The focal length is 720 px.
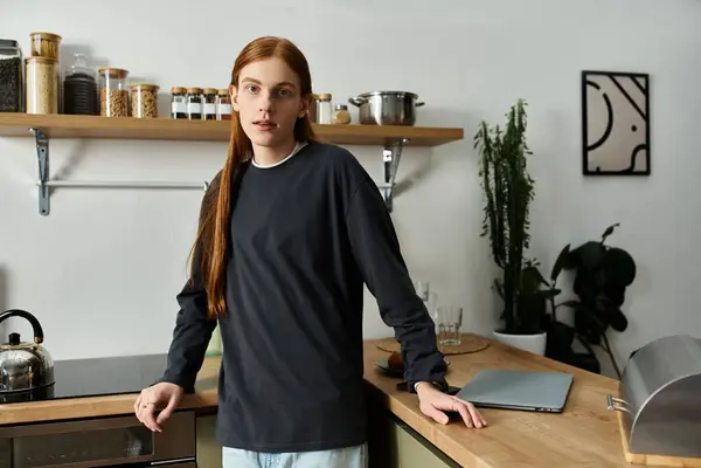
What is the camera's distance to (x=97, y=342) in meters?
2.13

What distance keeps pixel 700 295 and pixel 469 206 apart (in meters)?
1.00

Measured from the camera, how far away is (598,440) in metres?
1.17

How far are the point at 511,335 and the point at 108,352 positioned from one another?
125 cm

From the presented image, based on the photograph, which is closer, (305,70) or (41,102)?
(305,70)

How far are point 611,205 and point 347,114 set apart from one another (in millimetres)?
1083

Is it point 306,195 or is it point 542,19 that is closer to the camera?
point 306,195

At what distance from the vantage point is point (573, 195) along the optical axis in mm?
2553

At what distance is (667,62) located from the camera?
2.65 m

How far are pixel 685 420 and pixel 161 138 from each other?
5.38 feet

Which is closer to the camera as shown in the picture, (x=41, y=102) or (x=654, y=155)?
(x=41, y=102)

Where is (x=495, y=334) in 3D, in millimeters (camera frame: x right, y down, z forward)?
(475, 326, 2357)

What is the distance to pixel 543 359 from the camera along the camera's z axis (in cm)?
185

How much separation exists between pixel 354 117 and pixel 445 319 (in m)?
0.71

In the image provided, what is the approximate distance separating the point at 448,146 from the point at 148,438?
1351 millimetres

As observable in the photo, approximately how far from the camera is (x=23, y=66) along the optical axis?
1.96 metres

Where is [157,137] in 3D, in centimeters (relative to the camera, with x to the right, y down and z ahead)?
(-57, -29, 214)

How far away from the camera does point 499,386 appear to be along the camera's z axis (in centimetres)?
151

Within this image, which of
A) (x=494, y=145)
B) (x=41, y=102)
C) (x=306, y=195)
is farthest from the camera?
(x=494, y=145)

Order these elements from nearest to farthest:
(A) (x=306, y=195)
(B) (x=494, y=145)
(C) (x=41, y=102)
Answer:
(A) (x=306, y=195) < (C) (x=41, y=102) < (B) (x=494, y=145)

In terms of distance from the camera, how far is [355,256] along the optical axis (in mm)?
1390

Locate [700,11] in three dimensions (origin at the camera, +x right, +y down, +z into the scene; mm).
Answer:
(1301, -828, 2688)

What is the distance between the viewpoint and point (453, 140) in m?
2.33
